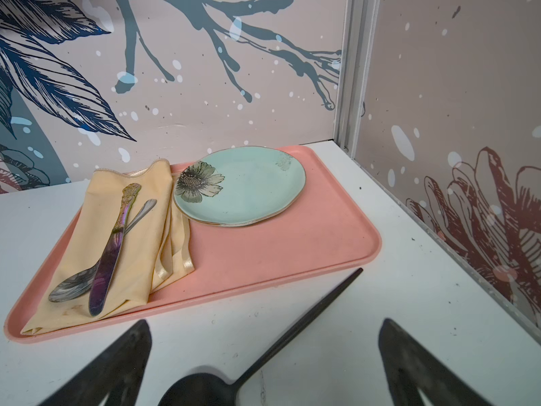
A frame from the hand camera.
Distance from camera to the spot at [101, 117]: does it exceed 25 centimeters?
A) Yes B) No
A
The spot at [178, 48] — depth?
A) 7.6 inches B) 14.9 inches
B
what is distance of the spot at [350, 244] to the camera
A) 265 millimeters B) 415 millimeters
A
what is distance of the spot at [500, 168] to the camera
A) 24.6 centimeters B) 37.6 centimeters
A
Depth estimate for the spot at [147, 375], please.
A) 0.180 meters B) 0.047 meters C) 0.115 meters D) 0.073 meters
A
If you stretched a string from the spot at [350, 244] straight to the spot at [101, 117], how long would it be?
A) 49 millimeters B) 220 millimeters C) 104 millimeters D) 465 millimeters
D
